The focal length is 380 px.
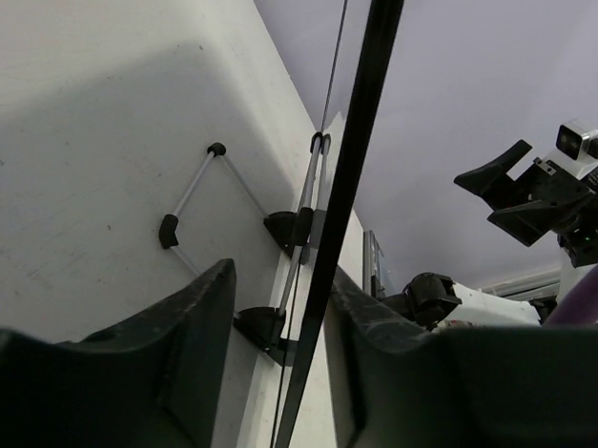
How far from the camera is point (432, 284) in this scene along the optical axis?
2.358 feet

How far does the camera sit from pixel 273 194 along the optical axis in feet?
1.557

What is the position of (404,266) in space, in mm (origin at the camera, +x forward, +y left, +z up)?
(1050, -295, -118)

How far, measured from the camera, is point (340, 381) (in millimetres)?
103

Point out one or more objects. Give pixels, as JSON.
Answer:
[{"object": "wire stand", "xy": [193, 186]}]

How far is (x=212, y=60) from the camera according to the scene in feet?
1.476

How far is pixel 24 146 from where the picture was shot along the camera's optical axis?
0.187 metres

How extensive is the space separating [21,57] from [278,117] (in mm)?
437

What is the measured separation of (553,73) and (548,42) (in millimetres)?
63

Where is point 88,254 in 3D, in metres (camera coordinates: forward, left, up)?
(0.200, 0.115, -0.016)

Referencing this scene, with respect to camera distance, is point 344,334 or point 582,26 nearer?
point 344,334

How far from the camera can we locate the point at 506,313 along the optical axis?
2.391ft

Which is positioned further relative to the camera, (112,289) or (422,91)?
(422,91)

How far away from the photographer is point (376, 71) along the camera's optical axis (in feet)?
0.254

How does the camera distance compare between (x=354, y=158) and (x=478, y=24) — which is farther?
(x=478, y=24)

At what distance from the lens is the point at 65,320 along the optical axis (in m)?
0.175

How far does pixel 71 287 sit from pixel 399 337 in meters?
0.174

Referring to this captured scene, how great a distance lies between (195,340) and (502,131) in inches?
36.06
